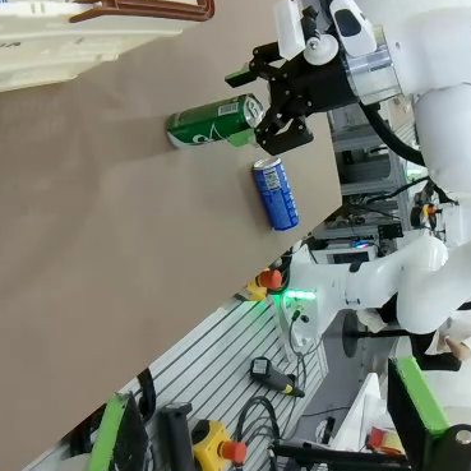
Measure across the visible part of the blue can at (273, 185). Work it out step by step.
Actual size ≈ 13.4 cm
Edges: (265, 160), (287, 229)
Size in pixels = √((287 − 265)² + (229 − 160)²) = 72 px
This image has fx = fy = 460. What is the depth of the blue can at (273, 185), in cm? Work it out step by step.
Depth = focal length × actual size / size in pixels = 460 × 13.4 / 72 = 85.6 cm
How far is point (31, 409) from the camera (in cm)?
41.7
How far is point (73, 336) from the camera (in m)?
0.475
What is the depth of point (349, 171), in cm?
318.1
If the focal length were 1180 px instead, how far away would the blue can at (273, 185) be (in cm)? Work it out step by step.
Depth = focal length × actual size / size in pixels = 1180 × 13.4 / 72 = 219.6 cm
